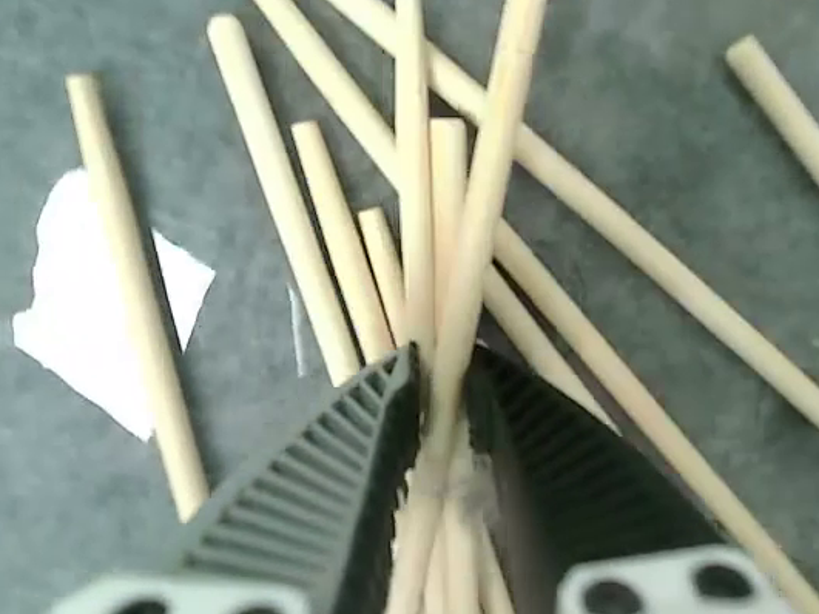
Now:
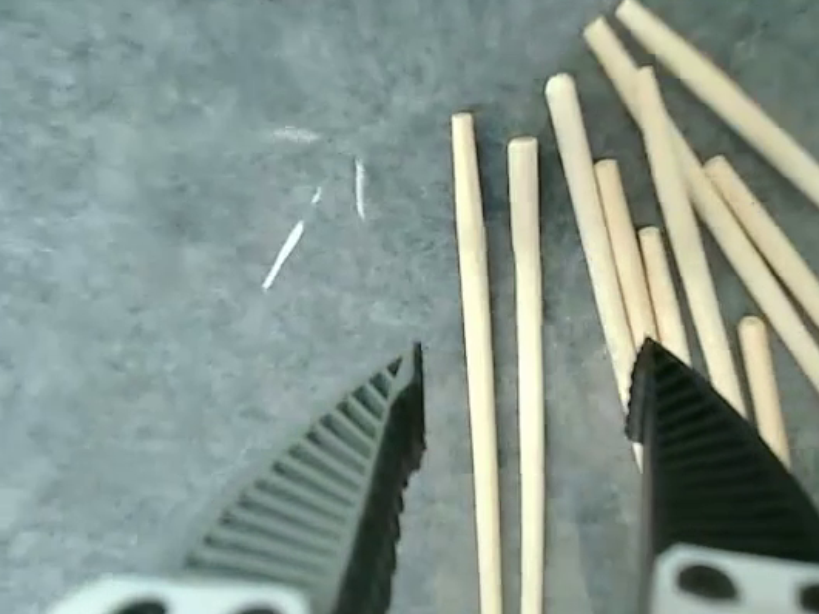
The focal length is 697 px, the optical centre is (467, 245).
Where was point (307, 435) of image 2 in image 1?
on the gripper
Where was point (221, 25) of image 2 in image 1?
out of view
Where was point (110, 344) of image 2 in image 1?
out of view
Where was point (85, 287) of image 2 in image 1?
out of view
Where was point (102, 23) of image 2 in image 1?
out of view
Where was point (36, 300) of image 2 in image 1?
out of view
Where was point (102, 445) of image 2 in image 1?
out of view
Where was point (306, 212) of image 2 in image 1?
out of view
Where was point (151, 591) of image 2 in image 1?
on the gripper
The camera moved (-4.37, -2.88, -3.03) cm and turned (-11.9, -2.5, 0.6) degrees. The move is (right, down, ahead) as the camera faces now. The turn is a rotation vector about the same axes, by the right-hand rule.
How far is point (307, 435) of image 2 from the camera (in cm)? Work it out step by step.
Match in image 1: it moves with the camera, so can't triangulate
Estimated depth ≈ 10.3 cm
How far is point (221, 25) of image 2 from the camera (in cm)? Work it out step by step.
Match in image 1: out of view, so can't triangulate
Estimated depth ≈ 12.4 cm
